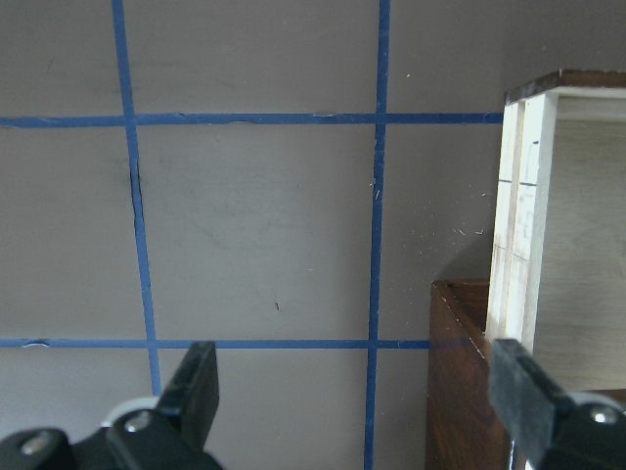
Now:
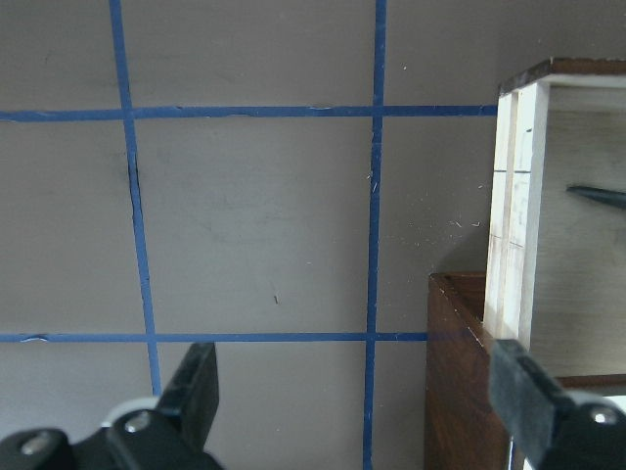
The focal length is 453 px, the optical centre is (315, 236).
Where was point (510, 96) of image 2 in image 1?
[516, 105]
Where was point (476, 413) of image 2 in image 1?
[479, 425]
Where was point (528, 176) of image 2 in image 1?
[534, 189]
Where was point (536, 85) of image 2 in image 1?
[544, 96]
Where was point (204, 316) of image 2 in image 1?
[206, 323]
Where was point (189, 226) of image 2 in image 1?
[190, 233]
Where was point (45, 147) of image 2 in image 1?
[47, 153]
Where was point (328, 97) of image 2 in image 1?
[331, 104]
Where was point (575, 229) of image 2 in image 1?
[580, 240]
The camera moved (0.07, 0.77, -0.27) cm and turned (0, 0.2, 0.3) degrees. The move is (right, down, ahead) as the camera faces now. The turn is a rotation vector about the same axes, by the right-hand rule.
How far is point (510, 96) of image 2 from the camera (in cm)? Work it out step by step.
In image 1: (516, 105)
Lens distortion: small
Corrected for the turn = (516, 105) rotated by (0, -0.2, -0.3) degrees = (513, 104)
Disparity in y = 104 - 96 = 8 px, too small to triangulate
Depth by eye ~ 32.4 cm
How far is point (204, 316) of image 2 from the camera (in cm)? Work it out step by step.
In image 1: (206, 323)
Lens distortion: small
Corrected for the turn = (206, 323) rotated by (0, -0.2, -0.3) degrees = (205, 324)
Disparity in y = 324 - 316 = 8 px, too small to triangulate
Depth by eye ~ 48.3 cm
